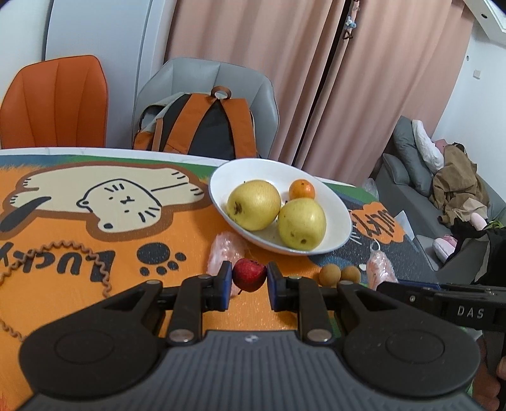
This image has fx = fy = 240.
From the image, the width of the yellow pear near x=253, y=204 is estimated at 57 mm.
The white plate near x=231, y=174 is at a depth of 349 mm.
